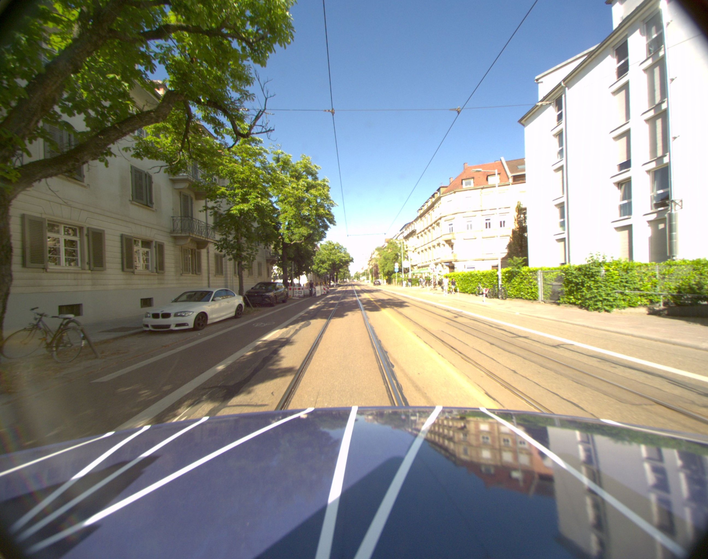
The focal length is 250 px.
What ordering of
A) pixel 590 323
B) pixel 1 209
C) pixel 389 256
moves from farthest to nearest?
pixel 389 256
pixel 590 323
pixel 1 209

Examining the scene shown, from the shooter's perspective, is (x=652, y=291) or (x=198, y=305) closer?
(x=198, y=305)

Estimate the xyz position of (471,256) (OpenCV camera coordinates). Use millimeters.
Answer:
(18340, -4123, 39475)

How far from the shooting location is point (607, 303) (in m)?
9.85

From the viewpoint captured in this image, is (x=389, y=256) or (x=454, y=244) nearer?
(x=454, y=244)

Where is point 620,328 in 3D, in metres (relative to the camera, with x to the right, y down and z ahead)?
(7.97, 1.38, 7.47)

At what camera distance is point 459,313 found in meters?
10.8

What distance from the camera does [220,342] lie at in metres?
7.19

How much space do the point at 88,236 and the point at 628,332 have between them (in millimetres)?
18537

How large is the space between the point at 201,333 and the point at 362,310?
7496 mm

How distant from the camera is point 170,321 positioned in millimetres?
7679

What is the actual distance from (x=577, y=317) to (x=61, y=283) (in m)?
18.9

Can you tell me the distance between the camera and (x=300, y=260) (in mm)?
27610

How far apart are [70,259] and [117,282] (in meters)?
1.68

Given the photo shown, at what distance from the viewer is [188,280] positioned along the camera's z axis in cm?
1552

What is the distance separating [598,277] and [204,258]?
2156cm

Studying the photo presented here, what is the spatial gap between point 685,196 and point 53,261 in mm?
26586

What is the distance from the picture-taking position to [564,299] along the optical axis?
38.6ft

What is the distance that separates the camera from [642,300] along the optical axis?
32.8 ft

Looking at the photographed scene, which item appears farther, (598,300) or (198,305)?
(598,300)

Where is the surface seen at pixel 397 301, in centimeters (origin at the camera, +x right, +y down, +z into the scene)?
(283, 128, 1679)

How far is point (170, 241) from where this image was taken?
14071 millimetres

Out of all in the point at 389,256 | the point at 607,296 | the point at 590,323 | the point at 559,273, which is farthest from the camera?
the point at 389,256
